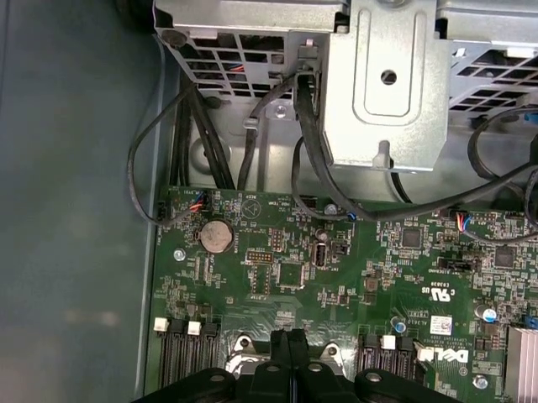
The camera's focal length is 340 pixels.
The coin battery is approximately 2.2 centimetres in width.
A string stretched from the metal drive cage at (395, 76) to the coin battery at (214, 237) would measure 13.4 centimetres.
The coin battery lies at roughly 20.9 centimetres from the camera.
